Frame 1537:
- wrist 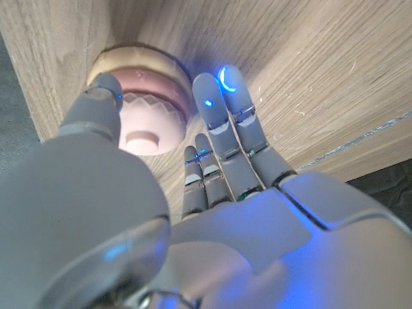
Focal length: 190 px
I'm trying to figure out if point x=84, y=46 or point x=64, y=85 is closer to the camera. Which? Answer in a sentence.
Between point x=84, y=46 and point x=64, y=85, the one that comes first in depth is point x=84, y=46.
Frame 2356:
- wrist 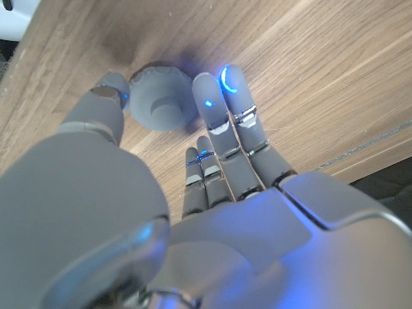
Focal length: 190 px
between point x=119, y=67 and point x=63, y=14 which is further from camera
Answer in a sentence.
Seen from the camera, of point x=119, y=67 and point x=63, y=14 the further one is point x=119, y=67.
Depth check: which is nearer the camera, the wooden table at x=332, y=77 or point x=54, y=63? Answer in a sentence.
From the camera's viewpoint, the closer of the wooden table at x=332, y=77 and point x=54, y=63 is point x=54, y=63.
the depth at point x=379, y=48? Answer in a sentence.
Point x=379, y=48 has a depth from the camera of 18.5 cm.
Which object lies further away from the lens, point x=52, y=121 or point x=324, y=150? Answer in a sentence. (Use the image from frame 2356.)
Comparing point x=324, y=150 and point x=52, y=121, the more distant object is point x=324, y=150.
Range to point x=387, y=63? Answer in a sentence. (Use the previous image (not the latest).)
The estimated depth of point x=387, y=63 from the camera is 19.0 cm.
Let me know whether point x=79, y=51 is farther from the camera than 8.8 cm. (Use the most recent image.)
yes
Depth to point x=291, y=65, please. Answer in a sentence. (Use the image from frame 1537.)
Measured from the camera, point x=291, y=65 is 18.4 cm away.
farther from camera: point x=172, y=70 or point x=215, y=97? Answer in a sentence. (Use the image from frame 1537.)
Out of point x=172, y=70 and point x=215, y=97, the one further from the camera is point x=172, y=70.
